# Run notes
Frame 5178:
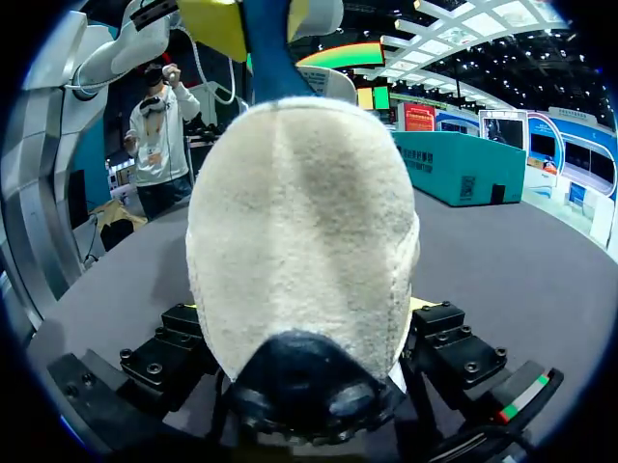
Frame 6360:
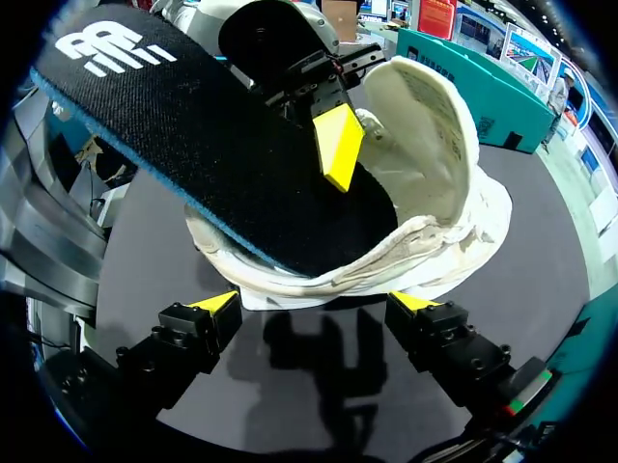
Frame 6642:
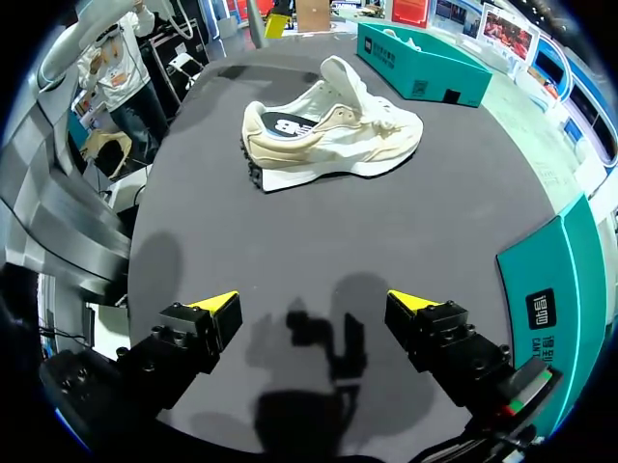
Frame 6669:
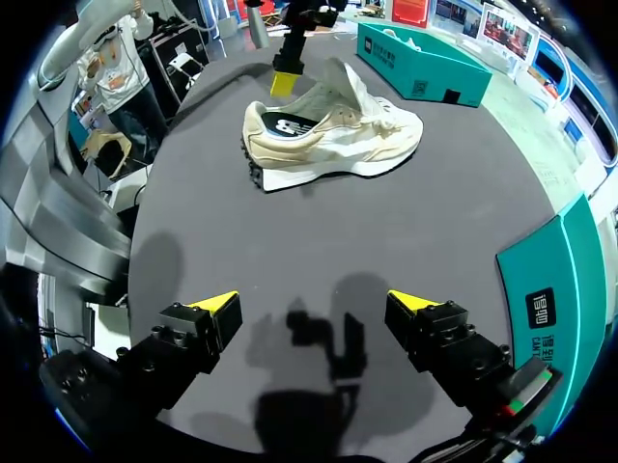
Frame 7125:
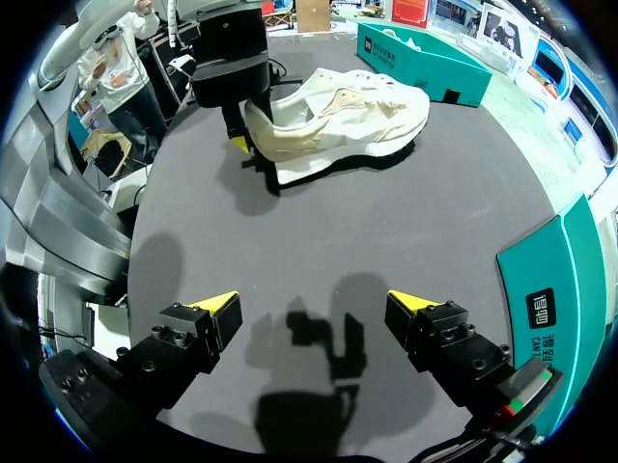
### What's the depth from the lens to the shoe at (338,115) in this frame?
23.5 cm

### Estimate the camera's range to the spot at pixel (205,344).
6.5 cm

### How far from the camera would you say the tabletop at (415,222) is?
26.2 cm

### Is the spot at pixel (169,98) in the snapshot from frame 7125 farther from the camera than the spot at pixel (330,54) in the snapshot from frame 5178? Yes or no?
no

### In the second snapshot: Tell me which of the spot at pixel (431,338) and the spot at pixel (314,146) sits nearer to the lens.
the spot at pixel (431,338)

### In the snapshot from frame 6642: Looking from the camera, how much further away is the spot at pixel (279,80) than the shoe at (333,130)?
24.2 cm

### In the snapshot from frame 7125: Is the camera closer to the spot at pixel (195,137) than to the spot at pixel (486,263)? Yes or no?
no

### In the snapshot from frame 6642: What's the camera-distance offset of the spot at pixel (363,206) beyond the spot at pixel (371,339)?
7.5 cm

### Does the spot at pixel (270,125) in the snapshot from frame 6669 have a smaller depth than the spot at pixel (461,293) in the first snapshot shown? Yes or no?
no

